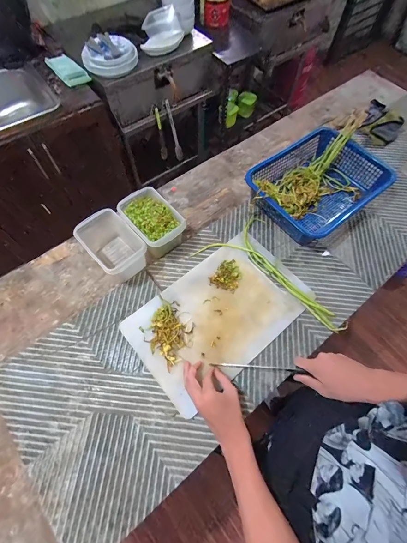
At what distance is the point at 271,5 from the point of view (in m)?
1.300

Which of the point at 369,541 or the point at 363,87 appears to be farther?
the point at 363,87

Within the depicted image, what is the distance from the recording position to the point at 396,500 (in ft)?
0.923

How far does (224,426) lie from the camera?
0.465 metres

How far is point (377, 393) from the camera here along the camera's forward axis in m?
0.432

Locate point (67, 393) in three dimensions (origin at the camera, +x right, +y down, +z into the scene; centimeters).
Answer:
(-27.5, 24.6, 54.1)

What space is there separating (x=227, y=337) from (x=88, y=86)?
1.169 meters

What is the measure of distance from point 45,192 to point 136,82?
2.097ft

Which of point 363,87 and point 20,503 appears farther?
point 363,87

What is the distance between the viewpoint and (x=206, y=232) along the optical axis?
0.711 meters

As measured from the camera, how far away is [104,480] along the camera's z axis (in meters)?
0.489

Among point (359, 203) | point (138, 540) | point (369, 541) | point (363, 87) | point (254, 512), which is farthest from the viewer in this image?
point (138, 540)

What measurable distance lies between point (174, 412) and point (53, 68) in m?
1.400

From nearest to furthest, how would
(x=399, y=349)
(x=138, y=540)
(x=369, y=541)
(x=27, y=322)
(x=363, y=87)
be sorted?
(x=369, y=541) < (x=27, y=322) < (x=363, y=87) < (x=138, y=540) < (x=399, y=349)

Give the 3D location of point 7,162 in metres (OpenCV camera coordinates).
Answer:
(-0.820, -0.454, 1.118)

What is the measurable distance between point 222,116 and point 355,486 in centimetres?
170.3

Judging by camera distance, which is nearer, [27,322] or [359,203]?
[27,322]

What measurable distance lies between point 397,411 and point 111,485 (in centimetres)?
49.8

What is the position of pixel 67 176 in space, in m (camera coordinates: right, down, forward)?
(-0.638, -0.445, 1.257)

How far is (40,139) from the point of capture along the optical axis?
111.1 cm

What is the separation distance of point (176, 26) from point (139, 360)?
4.576ft

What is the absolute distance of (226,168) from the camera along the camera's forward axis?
809 mm

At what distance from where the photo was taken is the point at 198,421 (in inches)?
20.63
